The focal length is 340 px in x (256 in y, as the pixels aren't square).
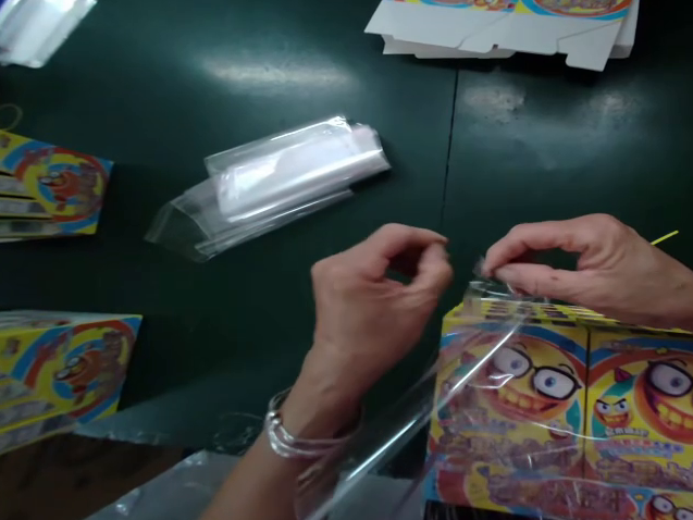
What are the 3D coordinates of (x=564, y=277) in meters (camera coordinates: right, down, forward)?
(0.107, 0.015, 0.155)

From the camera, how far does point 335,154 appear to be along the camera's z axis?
1.479 ft

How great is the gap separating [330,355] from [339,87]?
1.605 ft

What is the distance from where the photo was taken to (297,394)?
0.750 ft

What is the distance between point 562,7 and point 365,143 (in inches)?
14.00

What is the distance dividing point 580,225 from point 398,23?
1.636 ft

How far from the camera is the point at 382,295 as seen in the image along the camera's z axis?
0.614 ft

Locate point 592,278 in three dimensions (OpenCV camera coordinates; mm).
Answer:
(118, 16, 146)

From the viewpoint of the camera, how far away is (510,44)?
1.145ft

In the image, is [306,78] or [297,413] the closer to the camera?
[297,413]

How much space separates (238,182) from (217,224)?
3.20 inches

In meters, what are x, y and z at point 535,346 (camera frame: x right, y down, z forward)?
(0.124, 0.081, 0.221)

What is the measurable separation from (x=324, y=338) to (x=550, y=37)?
1.654ft

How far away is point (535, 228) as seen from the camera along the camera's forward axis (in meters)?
0.161

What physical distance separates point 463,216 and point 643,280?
0.936 feet

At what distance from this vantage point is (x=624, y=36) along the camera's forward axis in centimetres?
28.6

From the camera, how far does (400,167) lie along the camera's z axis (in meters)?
0.442

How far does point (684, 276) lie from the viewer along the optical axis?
0.418 ft

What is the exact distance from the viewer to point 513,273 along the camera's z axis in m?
0.177
